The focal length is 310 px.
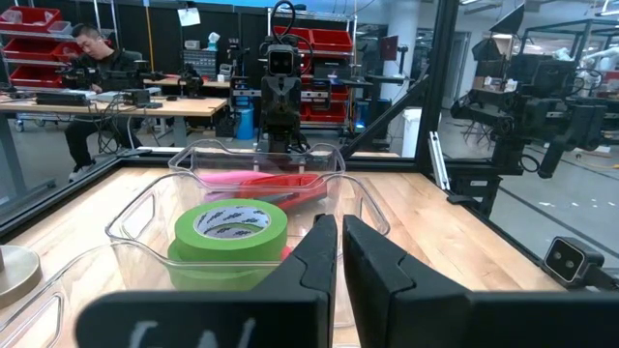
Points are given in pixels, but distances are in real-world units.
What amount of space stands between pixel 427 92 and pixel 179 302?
2.608ft

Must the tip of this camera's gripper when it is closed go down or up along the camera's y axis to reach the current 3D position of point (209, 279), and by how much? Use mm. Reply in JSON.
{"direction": "down", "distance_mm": 75}

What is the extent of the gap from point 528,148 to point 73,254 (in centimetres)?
100.2

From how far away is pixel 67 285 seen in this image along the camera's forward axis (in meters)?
0.348

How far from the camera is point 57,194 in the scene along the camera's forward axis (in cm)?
54.1

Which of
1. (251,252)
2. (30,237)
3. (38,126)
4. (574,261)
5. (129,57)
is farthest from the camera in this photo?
(38,126)

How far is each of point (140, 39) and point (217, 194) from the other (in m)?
3.844

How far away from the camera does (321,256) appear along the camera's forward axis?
74 millimetres

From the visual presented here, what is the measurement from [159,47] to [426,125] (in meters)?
3.670

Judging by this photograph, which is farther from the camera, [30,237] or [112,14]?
[112,14]

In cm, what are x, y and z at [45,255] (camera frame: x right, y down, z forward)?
(-34.3, 10.1, 39.9)

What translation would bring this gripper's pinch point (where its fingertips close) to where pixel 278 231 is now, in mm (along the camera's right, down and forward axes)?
(-47, 39, 225)

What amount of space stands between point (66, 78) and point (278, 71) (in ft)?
8.994

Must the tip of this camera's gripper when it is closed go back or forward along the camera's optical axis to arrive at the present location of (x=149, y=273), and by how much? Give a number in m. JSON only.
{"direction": "forward", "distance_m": 0.159}

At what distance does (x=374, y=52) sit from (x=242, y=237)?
3926 mm

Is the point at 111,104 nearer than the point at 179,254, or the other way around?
the point at 179,254

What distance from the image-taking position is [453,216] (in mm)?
570

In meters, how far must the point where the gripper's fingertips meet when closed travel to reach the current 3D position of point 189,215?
0.289

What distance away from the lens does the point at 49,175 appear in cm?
280.1

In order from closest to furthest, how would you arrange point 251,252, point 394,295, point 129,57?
1. point 394,295
2. point 251,252
3. point 129,57

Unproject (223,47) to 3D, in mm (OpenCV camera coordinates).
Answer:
(-1031, -1514, 3641)

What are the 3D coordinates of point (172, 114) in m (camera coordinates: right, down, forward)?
(-0.861, -0.388, 1.923)

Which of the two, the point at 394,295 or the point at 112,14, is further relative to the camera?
the point at 112,14

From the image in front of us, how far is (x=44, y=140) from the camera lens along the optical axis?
371.9cm

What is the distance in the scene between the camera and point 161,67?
11.772ft

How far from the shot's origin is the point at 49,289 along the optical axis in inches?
13.27

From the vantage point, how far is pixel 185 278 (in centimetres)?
28.1
